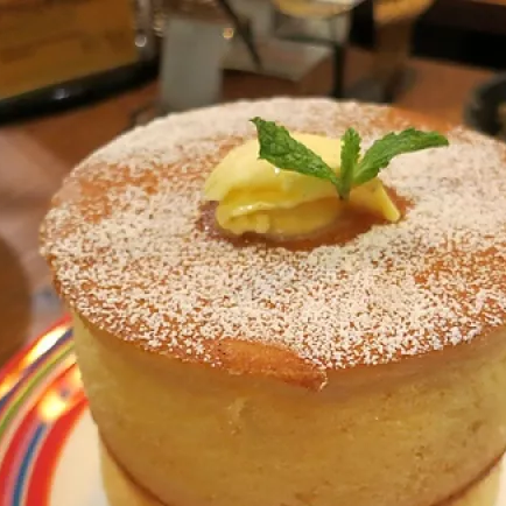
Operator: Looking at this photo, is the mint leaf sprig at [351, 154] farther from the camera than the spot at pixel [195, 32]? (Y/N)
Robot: N.
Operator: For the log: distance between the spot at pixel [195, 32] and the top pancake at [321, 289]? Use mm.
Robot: 270 millimetres.
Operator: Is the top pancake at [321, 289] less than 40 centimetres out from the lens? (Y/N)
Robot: Y.
